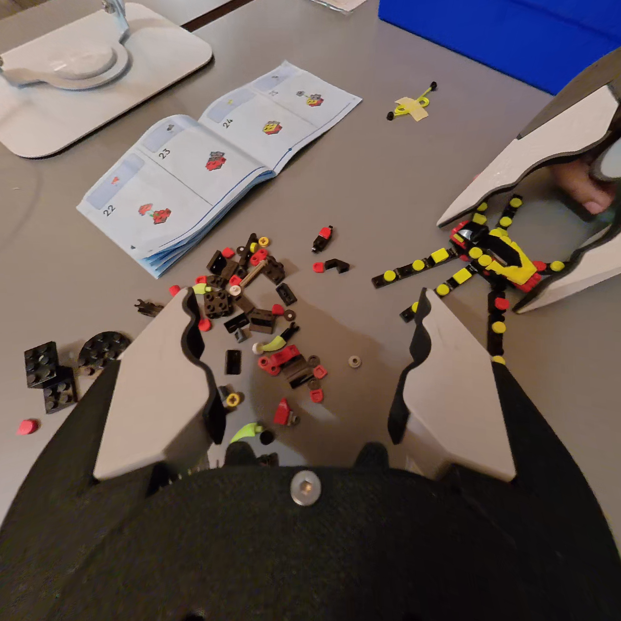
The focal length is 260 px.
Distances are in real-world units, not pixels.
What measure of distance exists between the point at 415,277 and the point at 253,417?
15.2 cm

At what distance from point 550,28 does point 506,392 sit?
1.211ft

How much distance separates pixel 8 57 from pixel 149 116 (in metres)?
0.18

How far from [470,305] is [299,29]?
376 millimetres

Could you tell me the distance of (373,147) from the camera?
246 mm

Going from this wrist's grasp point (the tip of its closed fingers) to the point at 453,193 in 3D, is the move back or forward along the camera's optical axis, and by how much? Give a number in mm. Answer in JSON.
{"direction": "forward", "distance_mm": 75}

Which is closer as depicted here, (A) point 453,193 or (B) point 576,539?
(B) point 576,539

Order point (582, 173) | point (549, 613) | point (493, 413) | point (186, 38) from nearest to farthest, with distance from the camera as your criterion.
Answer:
point (549, 613)
point (493, 413)
point (582, 173)
point (186, 38)

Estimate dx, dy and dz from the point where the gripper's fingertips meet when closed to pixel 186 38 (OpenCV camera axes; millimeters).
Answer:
(-140, -291, 141)

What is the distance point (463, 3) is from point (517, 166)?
0.24 meters

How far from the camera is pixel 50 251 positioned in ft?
0.66

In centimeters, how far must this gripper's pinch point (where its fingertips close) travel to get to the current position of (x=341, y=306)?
4.4

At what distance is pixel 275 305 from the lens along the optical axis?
0.18 metres

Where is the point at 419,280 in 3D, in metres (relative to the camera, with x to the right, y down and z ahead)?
(0.083, -0.022, 0.197)

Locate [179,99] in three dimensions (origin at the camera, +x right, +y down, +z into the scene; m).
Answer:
(-0.133, -0.214, 0.264)

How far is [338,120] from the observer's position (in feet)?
0.84

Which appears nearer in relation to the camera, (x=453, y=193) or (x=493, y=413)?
(x=493, y=413)

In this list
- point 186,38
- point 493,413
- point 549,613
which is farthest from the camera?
point 186,38

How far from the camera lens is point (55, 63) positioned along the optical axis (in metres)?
0.26

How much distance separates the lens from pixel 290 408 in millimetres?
164

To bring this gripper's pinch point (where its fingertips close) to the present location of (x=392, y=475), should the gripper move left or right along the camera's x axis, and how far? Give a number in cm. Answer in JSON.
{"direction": "right", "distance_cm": 1.6}

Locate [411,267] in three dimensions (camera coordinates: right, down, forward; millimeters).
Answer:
(75, -32, 194)

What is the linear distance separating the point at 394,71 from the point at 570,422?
361 millimetres

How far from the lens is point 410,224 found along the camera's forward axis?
0.706 feet

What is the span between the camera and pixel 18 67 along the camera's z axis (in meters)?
0.27

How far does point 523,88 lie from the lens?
279 mm

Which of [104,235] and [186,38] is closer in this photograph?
[104,235]
